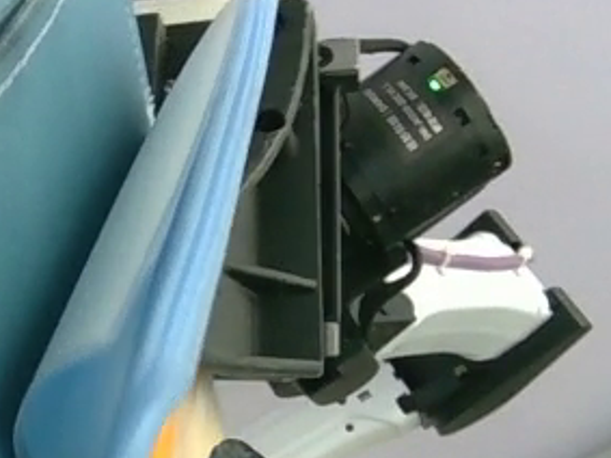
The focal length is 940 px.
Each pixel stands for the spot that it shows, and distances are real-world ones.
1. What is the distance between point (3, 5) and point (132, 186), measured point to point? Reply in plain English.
The estimated distance from point (132, 186) to point (3, 5) is 0.031m.
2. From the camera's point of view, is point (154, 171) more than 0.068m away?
yes
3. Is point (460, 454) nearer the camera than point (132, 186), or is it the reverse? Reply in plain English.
Measured from the camera, the closer of point (460, 454) and point (132, 186) is point (132, 186).
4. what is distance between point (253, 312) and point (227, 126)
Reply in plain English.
In the real scene, point (253, 312) and point (227, 126) are separated by 0.106m, point to point.
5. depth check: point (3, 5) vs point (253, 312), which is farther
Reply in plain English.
Of point (3, 5) and point (253, 312), the more distant from the viewpoint is point (253, 312).
